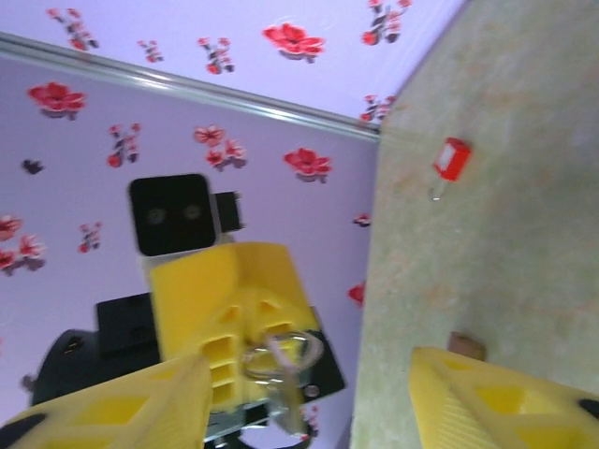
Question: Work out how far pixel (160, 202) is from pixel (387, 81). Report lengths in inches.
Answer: Approximately 27.2 inches

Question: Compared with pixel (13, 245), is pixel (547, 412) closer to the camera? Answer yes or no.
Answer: Yes

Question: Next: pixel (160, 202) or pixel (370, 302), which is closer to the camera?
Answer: Pixel (160, 202)

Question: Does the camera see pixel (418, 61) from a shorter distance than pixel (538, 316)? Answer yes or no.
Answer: No

